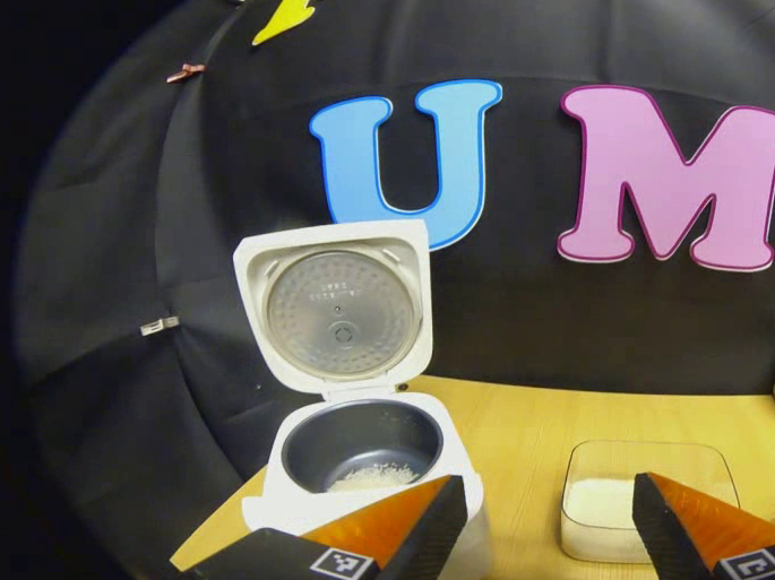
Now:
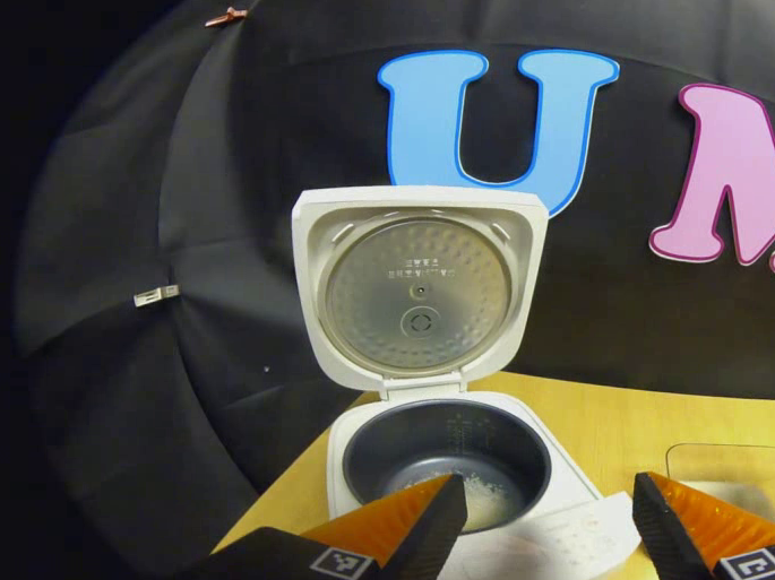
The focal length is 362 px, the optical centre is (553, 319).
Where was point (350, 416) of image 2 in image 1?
[291, 418]
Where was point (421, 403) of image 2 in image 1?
[349, 403]
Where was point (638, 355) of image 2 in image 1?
[577, 357]
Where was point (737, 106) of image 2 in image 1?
[622, 102]
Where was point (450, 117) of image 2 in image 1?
[369, 156]
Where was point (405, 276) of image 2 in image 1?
[323, 298]
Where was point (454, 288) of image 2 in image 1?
[363, 305]
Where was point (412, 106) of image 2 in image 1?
[338, 151]
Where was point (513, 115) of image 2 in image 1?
[419, 149]
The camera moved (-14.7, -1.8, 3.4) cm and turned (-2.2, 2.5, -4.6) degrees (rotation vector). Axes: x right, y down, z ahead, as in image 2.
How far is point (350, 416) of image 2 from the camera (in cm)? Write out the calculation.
Match in image 1: (291, 418)
Lens distortion: too large to triangulate
Estimated depth ≈ 34.0 cm
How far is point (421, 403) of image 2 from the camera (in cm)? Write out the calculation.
Match in image 1: (349, 403)
Lens distortion: too large to triangulate
Estimated depth ≈ 38.8 cm
